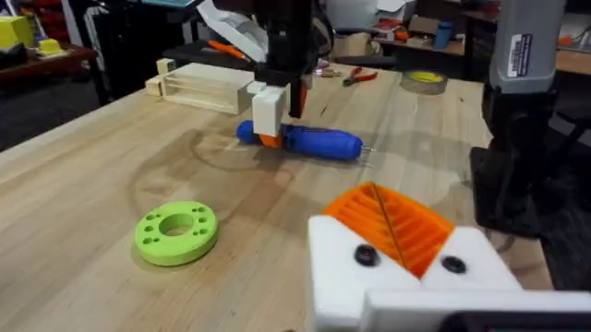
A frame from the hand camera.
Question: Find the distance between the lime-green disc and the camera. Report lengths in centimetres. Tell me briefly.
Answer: 39 cm from the camera.

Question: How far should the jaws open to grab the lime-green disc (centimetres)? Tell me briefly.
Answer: Approximately 9 cm.

